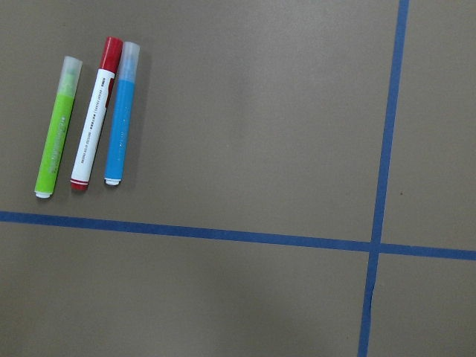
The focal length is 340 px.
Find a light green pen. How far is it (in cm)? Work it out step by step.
Location: (71, 65)
Edge pixels: (42, 198), (73, 58)
Size in pixels = √((73 - 42)² + (198 - 58)²) = 143 px
Real size ≈ 13.5 cm
Depth = focal length · real size / size in pixels = 340 · 13.5 / 143 = 32.1 cm
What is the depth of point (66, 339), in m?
0.335
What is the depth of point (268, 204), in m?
0.342
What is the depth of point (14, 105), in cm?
32.6
